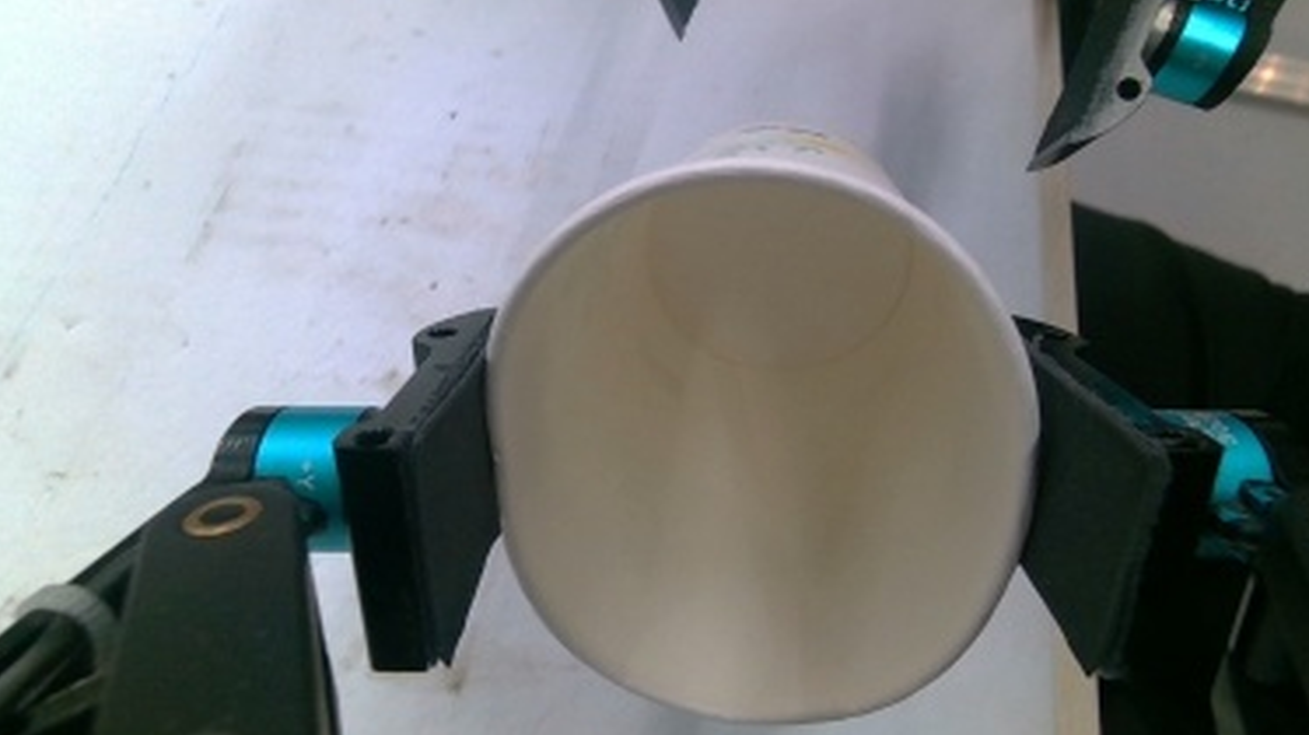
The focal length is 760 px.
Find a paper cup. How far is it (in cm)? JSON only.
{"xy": [761, 407], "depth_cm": 15.5}
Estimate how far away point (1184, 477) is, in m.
0.07
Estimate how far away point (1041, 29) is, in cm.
28.3
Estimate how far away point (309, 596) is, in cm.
6.2
